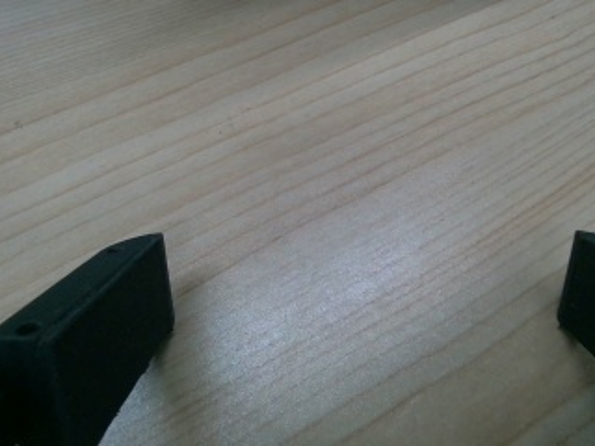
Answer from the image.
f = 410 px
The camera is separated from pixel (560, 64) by 14.2 centimeters.
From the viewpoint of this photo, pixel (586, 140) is 12.5 centimeters away.
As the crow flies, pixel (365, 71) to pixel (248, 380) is 10.7 centimeters.
